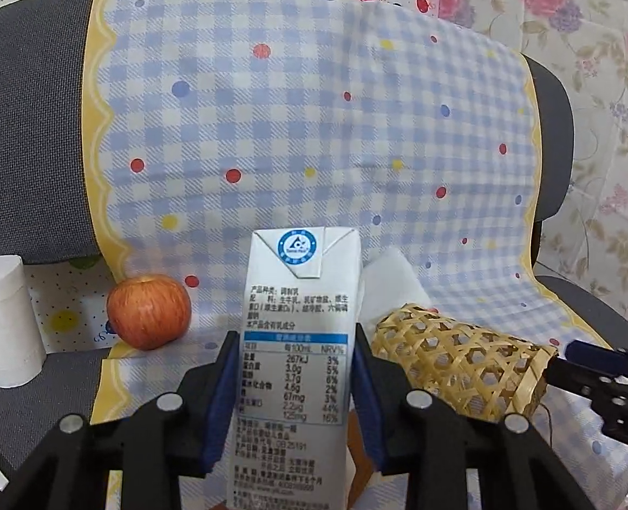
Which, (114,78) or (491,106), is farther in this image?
(491,106)

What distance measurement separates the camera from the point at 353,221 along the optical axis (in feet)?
1.19

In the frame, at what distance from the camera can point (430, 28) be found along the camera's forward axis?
324 mm

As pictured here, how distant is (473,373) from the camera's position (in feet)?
0.58

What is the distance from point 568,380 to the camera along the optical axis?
153 millimetres

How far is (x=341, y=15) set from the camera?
0.871 feet

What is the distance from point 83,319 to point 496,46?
74.6 centimetres

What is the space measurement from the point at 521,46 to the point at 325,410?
2.519 ft

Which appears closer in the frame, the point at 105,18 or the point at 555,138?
the point at 105,18

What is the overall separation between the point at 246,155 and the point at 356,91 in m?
0.13

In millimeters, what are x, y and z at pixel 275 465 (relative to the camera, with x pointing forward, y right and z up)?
(91, -11, -67)

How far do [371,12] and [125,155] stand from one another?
0.957 ft

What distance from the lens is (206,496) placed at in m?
0.17

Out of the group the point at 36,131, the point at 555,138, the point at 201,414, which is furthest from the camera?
the point at 555,138

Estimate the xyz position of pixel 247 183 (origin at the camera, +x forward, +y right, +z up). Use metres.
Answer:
(0.283, -0.058, 0.063)

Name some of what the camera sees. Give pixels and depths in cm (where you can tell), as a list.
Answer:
- white milk carton (294,370): 10.0 cm
- red apple (149,311): 26.1 cm
- white paper roll (3,321)

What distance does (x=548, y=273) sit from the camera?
60.3 cm

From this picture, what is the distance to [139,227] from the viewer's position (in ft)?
0.87
